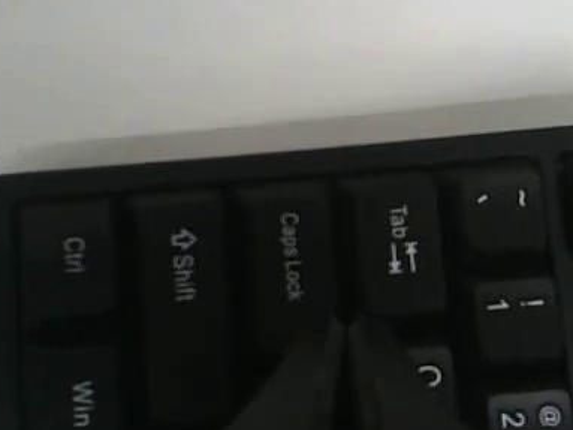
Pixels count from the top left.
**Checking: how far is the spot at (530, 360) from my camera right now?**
12.5 cm

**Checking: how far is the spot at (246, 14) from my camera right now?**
15.1 cm

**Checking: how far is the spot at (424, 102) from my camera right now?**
15.0 cm

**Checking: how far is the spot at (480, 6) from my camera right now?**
15.1 cm

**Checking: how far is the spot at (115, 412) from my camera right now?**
12.7 cm

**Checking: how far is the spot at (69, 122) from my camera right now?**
14.9 cm

